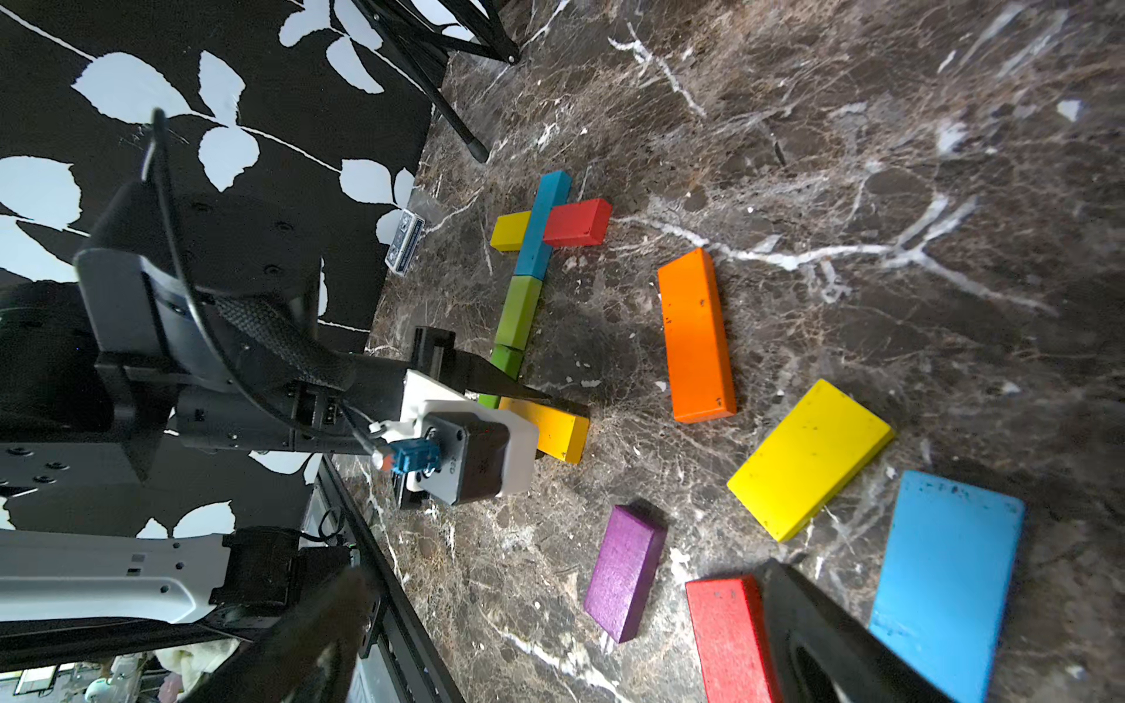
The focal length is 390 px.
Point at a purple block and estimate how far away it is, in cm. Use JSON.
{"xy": [624, 572], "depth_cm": 21.1}
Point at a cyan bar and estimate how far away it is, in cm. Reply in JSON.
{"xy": [539, 219], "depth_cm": 35.2}
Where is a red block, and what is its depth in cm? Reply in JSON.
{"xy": [726, 639], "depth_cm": 16.9}
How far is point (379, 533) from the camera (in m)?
0.48
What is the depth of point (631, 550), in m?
0.21
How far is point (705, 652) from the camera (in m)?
0.17
